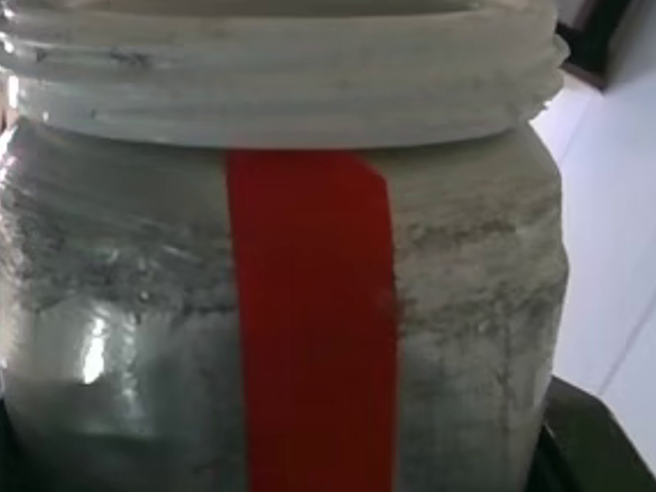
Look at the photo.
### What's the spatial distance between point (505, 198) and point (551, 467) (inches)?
Around 1 inch, point to point.

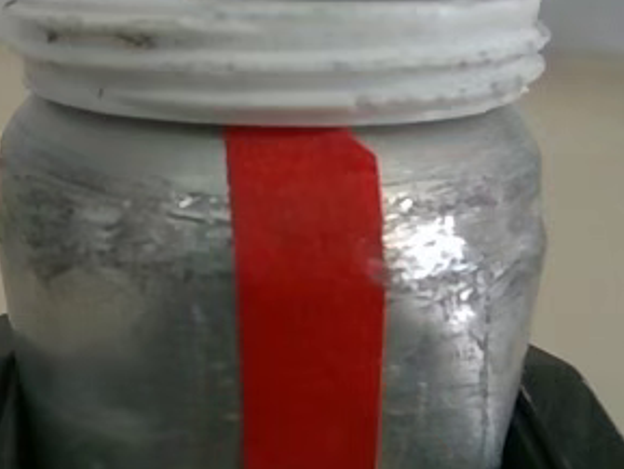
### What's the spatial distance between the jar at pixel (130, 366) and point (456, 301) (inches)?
Around 1 inch, point to point.

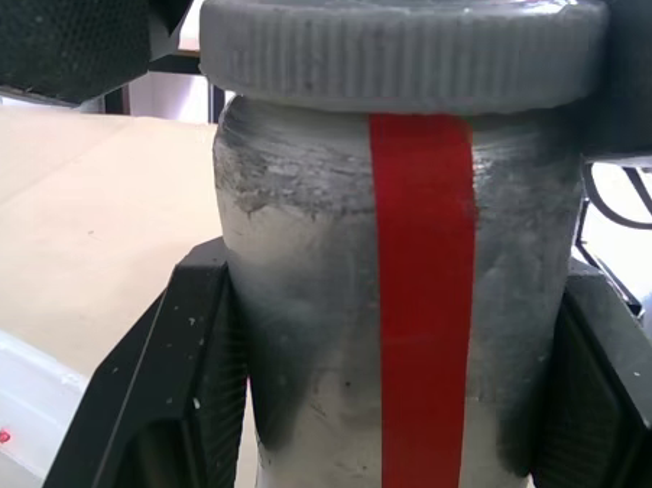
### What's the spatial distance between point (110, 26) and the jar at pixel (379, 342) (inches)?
Around 3 inches, point to point.

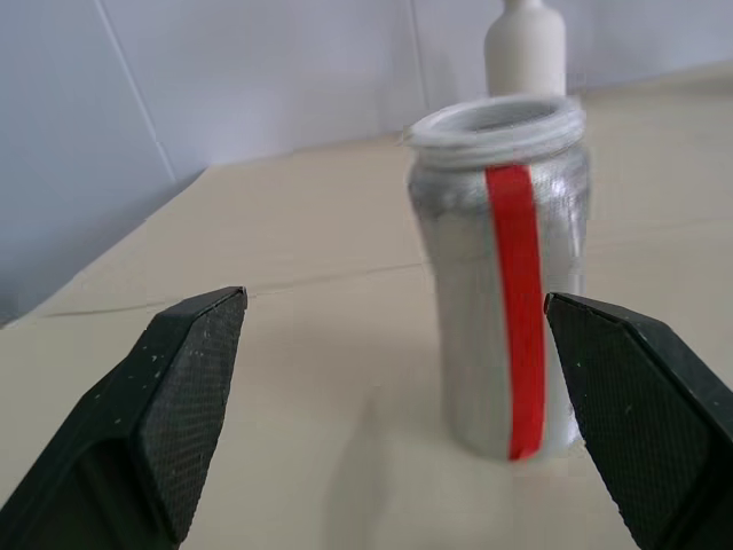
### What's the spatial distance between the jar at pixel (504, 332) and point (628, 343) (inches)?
Around 3 inches, point to point.

